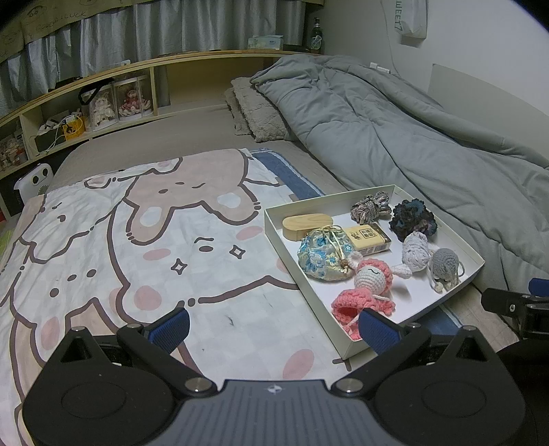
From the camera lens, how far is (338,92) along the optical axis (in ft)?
2.497

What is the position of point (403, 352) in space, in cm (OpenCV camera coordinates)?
(4.2, 3.3, 7.2)

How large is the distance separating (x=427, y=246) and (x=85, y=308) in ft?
1.834

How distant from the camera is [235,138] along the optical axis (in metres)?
0.868

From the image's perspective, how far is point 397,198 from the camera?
523 mm

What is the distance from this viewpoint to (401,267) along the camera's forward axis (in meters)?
0.338

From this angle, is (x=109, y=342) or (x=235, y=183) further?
(x=235, y=183)

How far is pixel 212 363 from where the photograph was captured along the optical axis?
0.277m

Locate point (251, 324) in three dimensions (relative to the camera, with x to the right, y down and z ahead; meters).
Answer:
(-0.030, 0.094, 0.322)

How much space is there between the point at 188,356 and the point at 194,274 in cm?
13.9

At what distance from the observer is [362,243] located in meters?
0.402

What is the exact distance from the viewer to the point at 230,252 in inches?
16.70

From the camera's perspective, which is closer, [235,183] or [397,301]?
[397,301]

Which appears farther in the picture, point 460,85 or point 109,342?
point 460,85

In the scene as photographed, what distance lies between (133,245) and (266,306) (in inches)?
10.56

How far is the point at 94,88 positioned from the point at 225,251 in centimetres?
111.0

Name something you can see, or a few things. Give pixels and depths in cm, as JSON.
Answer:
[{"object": "rumpled grey duvet", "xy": [395, 130], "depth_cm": 57.9}, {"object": "wooden shelf headboard", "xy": [194, 87], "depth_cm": 115.3}, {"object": "pink crochet doll", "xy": [364, 285], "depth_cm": 32.6}, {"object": "floral drawstring pouch", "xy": [321, 254], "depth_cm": 37.4}, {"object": "shallow white box", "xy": [271, 223], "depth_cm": 41.4}, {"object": "tan carton", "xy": [369, 240], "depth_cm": 40.7}]

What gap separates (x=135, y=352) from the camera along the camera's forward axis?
7.1 centimetres
